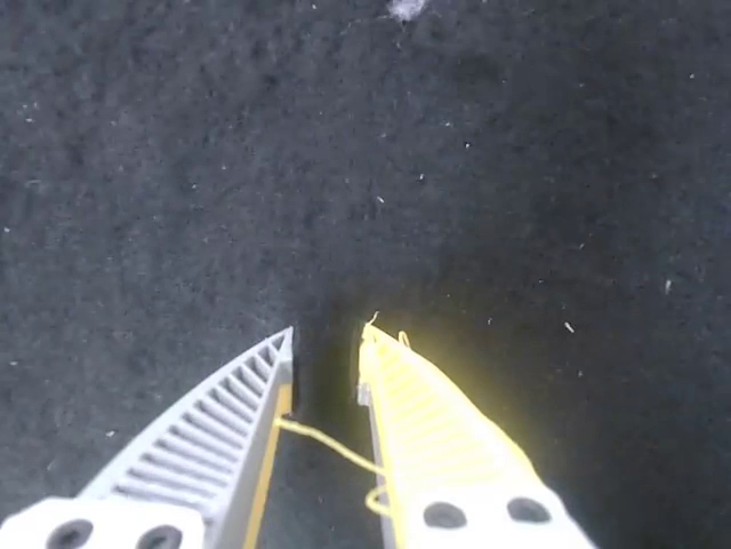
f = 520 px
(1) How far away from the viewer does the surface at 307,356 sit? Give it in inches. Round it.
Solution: About 5in.
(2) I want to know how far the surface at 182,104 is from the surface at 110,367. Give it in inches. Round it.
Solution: It comes to 3in.
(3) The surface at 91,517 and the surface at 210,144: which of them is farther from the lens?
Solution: That would be the surface at 210,144.
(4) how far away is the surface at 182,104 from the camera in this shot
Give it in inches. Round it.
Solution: The surface at 182,104 sits about 5in away.
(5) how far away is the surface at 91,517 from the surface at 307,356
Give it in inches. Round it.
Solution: That's roughly 3in.
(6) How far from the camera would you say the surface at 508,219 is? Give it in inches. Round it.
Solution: 5in from the camera.
